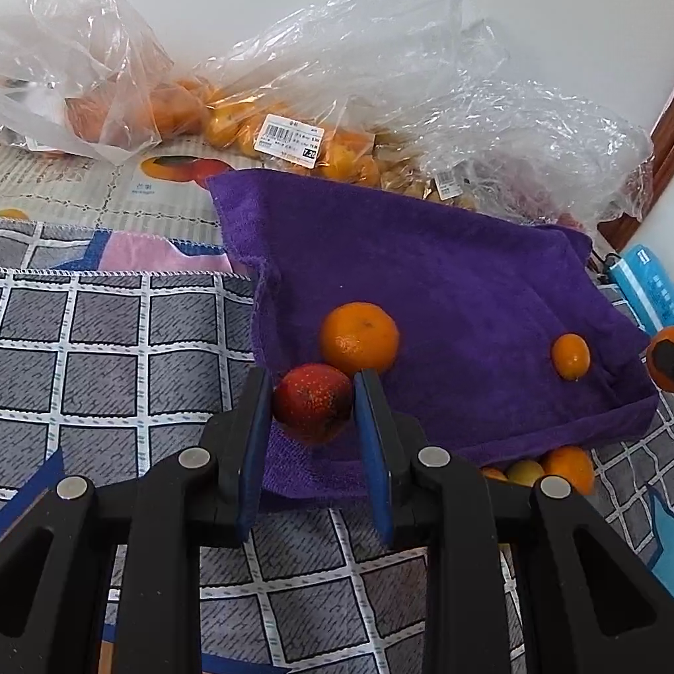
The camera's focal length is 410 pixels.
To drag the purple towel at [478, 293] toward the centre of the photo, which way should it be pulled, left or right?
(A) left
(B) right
A
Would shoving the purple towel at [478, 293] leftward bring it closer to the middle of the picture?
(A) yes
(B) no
A
